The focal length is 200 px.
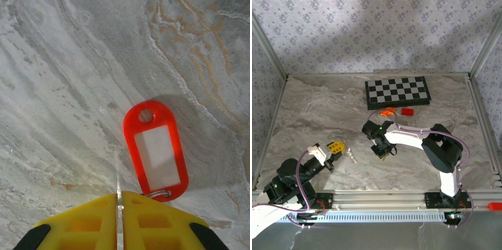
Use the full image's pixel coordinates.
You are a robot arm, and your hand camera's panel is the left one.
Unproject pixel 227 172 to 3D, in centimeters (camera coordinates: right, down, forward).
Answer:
(4.9, 2.3, 9.8)

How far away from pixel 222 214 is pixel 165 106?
0.07 metres

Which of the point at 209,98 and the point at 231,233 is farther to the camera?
the point at 231,233

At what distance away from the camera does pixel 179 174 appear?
94 mm

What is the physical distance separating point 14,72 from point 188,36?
0.217ft

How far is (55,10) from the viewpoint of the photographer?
69 millimetres

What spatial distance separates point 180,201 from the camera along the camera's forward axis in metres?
0.10

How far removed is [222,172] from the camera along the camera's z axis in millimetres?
98

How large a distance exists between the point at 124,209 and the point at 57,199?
40mm

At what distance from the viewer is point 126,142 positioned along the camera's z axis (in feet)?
0.29

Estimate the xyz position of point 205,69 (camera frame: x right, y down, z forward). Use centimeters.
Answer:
(3.1, -2.2, 8.0)

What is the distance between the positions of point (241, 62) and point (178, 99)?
0.091 ft

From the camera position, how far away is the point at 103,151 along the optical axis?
89 millimetres

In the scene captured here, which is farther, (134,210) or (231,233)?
(231,233)

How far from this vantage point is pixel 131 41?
0.07 metres

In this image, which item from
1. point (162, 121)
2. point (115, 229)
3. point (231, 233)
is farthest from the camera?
point (231, 233)

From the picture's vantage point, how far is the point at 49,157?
0.290ft
